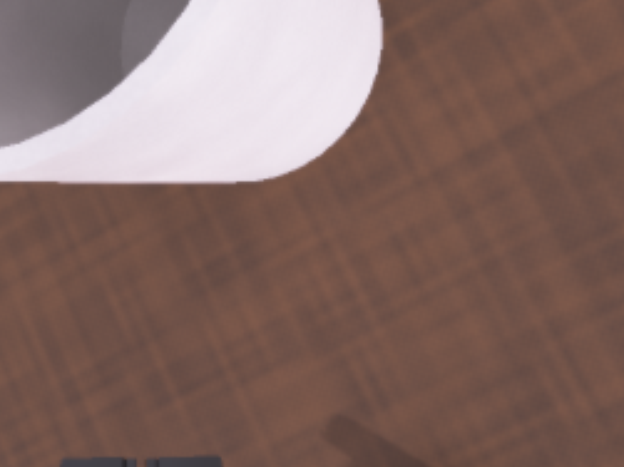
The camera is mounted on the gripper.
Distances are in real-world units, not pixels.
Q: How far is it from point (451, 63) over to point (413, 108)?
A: ~1.1 cm.
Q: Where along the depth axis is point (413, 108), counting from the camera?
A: ~24.6 cm.
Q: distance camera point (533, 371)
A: ~23.7 cm.
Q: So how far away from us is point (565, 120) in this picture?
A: ~23.9 cm.
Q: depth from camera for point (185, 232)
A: ~25.6 cm.
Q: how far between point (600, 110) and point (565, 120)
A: ~0.6 cm.
